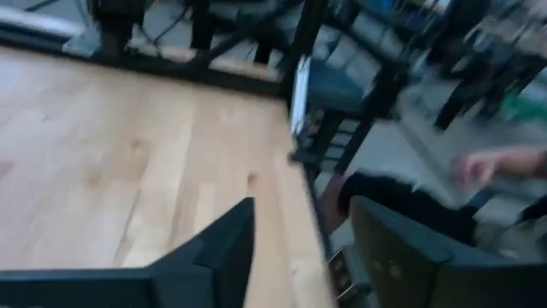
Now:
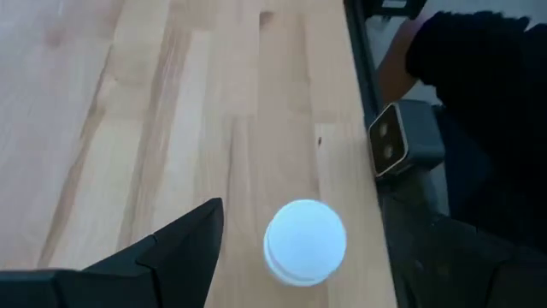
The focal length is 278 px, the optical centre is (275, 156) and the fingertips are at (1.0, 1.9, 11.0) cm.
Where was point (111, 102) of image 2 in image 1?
[139, 234]
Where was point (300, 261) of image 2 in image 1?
out of view
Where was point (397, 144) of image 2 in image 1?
[348, 275]
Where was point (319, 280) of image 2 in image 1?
out of view
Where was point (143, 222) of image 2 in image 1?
out of view
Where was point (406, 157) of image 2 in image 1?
[353, 286]
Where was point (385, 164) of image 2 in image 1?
[342, 290]
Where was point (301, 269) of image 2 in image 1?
out of view
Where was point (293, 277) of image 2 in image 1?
out of view
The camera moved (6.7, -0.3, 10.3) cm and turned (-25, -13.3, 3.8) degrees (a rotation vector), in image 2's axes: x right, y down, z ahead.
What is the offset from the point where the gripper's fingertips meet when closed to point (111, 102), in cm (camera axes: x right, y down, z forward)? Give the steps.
Same point in image 1: (139, 234)
Lens distortion: small
Without the rotation = (139, 234) rotated by (25, 13.3, -3.8) degrees = (216, 115)
Parallax in x = 216 - 111 = 105 px
Pixels from centre = 216 - 275 = -59 px
Depth = (focal length × move right - pixels from centre × move ahead) / parallax = (278 × 6.7 - (-59) × 10.3) / 105 = (1862.6 - (-607.7)) / 105 = 2470.3 / 105 = 23.5 cm
Right of the camera ≈ -14.1 cm
Down from the camera ≈ -4.7 cm
Offset = (right, down, depth) - fingertips = (-14.1, -4.7, 23.5) - (1.0, 1.9, 11.0) = (-15.1, -6.6, 12.5) cm
Would the fingertips close on that exact spot? no
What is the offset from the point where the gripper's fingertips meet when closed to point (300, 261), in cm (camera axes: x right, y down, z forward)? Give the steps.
Same point in image 1: out of view, so can't triangulate
Depth ≈ 12.0 cm
Right of the camera = (x - centre x) × depth / focal length = (300 - 275) × 12.0 / 278 = 1.1 cm
Down from the camera = (y - centre y) × depth / focal length = (261 - 156) × 12.0 / 278 = 4.5 cm
Offset = (right, down, depth) - fingertips = (1.1, 4.5, 12.0) - (1.0, 1.9, 11.0) = (0.1, 2.6, 1.0) cm
Would the fingertips close on that exact spot? no
